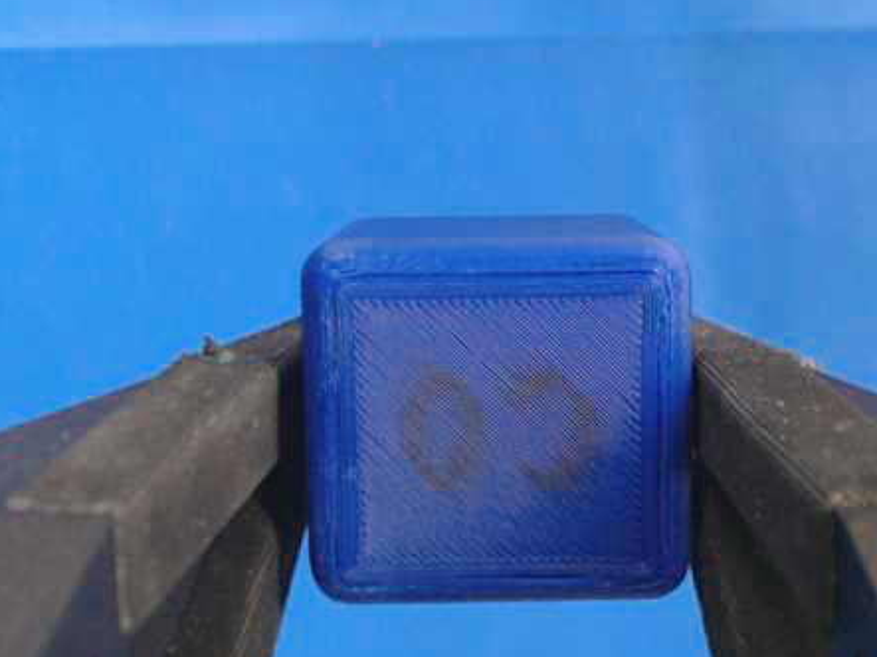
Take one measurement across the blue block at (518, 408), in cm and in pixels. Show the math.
Real span ≈ 3.9 cm
Edge pixels: (306, 411), (688, 407)
Span in pixels = √((688 - 306)² + (411 - 407)²) = 382 px
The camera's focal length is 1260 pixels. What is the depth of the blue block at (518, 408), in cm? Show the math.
Depth = focal length × real span / span in pixels = 1260 × 3.9 / 382 = 12.9 cm
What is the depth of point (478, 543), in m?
0.13
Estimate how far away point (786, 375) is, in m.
0.13
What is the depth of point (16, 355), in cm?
35.4
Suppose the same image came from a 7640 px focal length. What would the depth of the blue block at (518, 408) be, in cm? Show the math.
Depth = focal length × real span / span in pixels = 7640 × 3.9 / 382 = 78.0 cm
